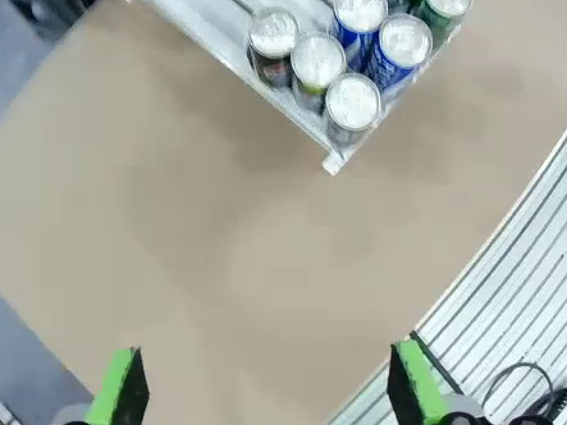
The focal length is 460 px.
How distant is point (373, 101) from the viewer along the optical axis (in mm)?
420

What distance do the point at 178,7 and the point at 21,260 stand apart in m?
0.398

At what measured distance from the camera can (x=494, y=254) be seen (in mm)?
672

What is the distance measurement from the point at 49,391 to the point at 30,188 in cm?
121.5

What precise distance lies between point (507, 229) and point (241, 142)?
438mm

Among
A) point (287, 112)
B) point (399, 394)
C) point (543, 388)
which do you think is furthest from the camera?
point (543, 388)

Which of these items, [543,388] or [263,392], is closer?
[263,392]

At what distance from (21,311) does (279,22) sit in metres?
0.496

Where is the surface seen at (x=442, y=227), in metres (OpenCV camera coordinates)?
(0.194, 0.018, 0.541)

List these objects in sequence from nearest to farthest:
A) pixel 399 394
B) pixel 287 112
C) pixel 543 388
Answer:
pixel 399 394 → pixel 287 112 → pixel 543 388

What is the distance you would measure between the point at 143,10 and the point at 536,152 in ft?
1.804

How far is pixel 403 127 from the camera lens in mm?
544

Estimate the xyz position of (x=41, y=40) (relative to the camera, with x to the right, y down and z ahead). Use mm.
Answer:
(-886, -634, 1451)

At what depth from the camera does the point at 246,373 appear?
54.3 centimetres

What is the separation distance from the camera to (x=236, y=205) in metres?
0.548

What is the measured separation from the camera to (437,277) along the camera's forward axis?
54.0cm

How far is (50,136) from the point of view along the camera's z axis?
554 millimetres

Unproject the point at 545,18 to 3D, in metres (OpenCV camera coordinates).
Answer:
(0.374, -0.273, 0.540)

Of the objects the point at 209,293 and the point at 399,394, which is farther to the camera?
the point at 209,293

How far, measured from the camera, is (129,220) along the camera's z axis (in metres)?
0.550

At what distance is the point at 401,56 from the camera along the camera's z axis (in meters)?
0.402

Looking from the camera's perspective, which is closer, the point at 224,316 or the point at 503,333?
the point at 224,316

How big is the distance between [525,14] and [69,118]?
638mm
